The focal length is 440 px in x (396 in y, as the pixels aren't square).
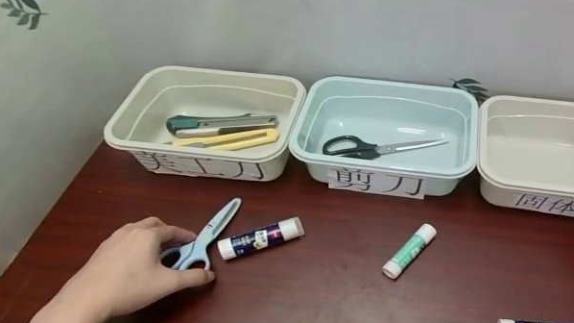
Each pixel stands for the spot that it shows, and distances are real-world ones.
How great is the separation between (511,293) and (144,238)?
39.0 centimetres

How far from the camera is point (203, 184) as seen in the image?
614mm

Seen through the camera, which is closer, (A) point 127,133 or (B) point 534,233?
(B) point 534,233

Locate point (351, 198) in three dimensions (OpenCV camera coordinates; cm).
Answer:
(8.4, 5.3, 56.7)

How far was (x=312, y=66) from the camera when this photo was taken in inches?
24.74

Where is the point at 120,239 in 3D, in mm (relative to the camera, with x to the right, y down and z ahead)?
(-156, 83, 469)

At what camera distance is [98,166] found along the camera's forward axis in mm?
659

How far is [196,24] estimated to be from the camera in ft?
2.042

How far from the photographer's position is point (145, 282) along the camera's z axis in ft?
1.459

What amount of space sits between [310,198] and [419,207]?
0.141m

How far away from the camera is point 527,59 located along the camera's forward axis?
0.518 metres

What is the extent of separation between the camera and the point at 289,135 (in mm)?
545

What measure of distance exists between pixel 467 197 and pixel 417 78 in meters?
0.193

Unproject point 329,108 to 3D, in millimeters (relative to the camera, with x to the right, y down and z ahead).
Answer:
(62, -85, 636)

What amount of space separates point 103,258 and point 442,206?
37.5 cm

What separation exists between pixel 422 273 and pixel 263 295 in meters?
0.181

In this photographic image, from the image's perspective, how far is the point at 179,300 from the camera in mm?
511

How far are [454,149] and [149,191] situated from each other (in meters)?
0.402

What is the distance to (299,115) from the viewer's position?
55.8cm

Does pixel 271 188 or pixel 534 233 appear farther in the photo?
pixel 271 188

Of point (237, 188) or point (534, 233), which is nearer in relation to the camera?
point (534, 233)
